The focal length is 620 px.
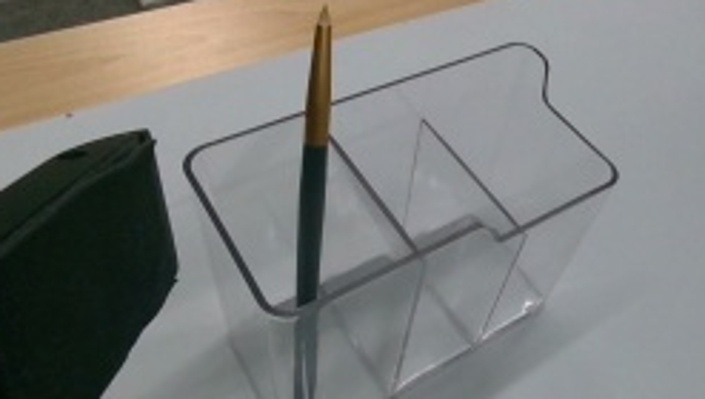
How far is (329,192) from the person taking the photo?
21.3 centimetres

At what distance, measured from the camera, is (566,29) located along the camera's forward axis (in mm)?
402

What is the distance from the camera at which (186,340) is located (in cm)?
25.2

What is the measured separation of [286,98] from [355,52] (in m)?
0.057

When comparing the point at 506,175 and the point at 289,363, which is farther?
the point at 506,175

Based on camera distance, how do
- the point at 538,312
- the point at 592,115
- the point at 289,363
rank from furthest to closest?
the point at 592,115, the point at 538,312, the point at 289,363

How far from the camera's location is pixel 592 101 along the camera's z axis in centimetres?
35.7

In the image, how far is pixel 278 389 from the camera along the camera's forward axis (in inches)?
7.39

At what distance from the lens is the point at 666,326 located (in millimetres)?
261

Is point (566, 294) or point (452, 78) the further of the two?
point (566, 294)

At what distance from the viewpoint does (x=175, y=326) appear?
256 millimetres

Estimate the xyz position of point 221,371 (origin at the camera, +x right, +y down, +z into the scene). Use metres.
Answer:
(-0.050, 0.067, 0.245)

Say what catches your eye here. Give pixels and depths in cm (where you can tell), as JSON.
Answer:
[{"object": "pencil", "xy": [312, 166], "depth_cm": 19.0}, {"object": "clear organizer", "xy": [409, 249]}]

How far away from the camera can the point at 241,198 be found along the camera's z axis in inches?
8.05

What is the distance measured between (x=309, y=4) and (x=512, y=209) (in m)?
0.251

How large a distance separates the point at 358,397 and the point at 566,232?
92 millimetres

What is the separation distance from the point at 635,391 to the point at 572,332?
35mm

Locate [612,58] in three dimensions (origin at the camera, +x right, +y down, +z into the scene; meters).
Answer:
(0.168, -0.092, 0.385)
